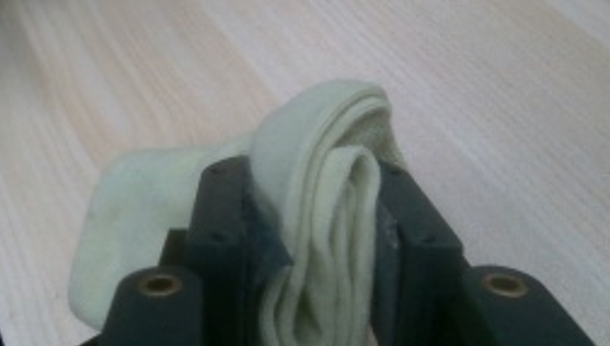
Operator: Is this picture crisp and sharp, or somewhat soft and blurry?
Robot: It is somewhat soft and blurry.
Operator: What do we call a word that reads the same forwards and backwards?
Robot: It is called a palindrome.
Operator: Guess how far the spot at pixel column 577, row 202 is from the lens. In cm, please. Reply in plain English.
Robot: From the lens, the spot at pixel column 577, row 202 is about 14.1 cm away.
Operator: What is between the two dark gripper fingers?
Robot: A pale folded cloth item
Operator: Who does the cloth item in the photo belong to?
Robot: The photo can't show who owns it.
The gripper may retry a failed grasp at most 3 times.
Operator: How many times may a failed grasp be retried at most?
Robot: A failed grasp may be retried at most 3 times.
